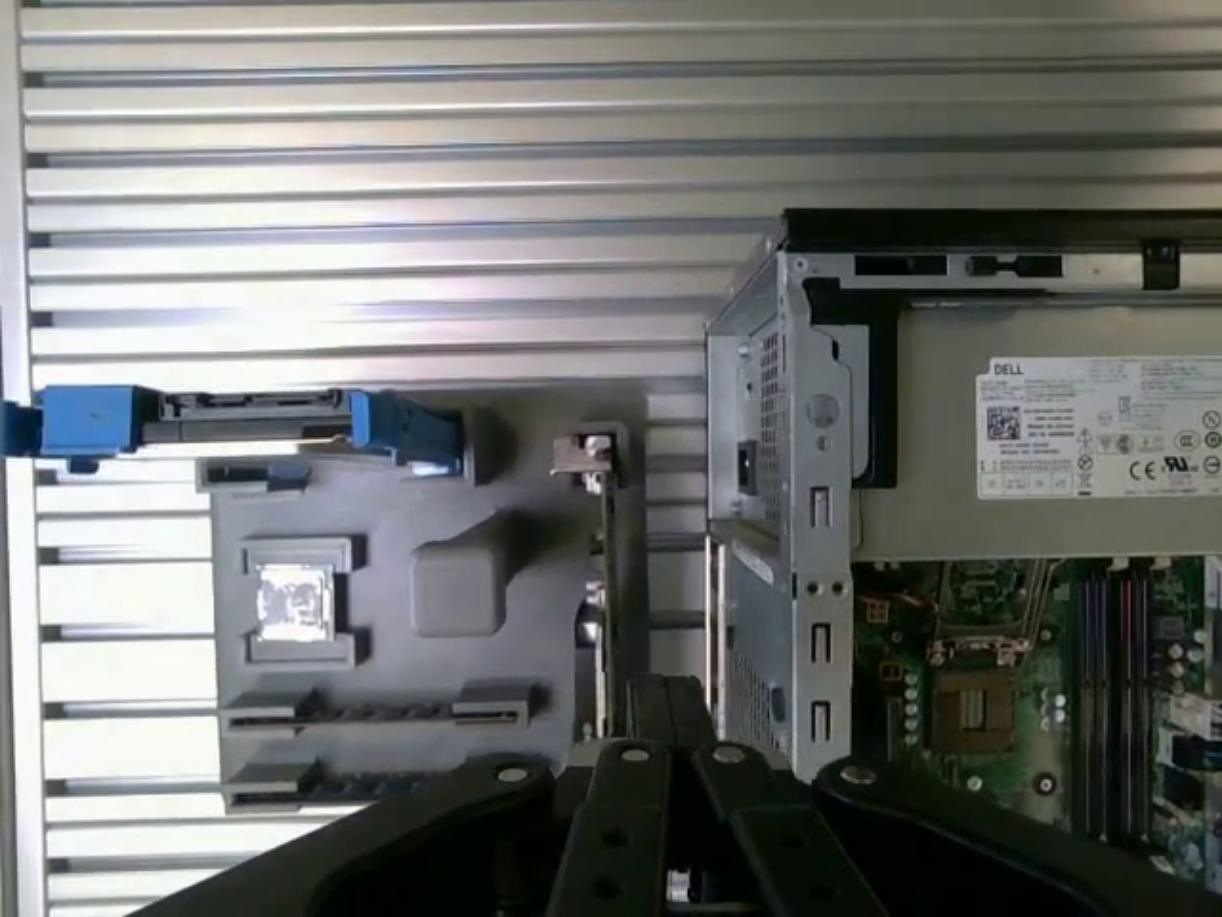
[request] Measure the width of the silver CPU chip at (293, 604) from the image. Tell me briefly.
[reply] Just about 36 mm.
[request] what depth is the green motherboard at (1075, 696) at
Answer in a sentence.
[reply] It's roughly 369 mm from the lens.
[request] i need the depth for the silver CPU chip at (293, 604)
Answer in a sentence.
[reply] It's 361 mm away.
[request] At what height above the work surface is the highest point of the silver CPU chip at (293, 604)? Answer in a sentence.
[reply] Its top is 20 mm up.
